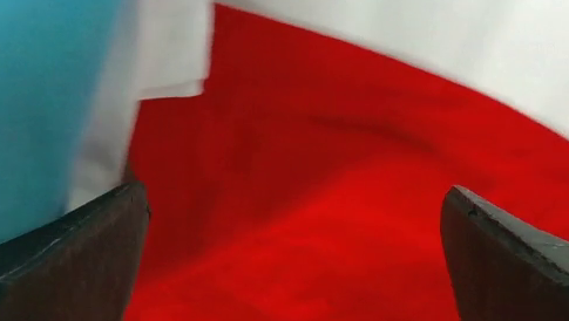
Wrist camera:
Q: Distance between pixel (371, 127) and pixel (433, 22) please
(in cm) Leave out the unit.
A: 4.8
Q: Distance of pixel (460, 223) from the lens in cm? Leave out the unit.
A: 13.1
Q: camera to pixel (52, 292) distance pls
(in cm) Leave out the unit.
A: 9.5
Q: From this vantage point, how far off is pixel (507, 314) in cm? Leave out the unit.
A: 10.4
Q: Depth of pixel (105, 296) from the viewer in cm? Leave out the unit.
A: 12.0
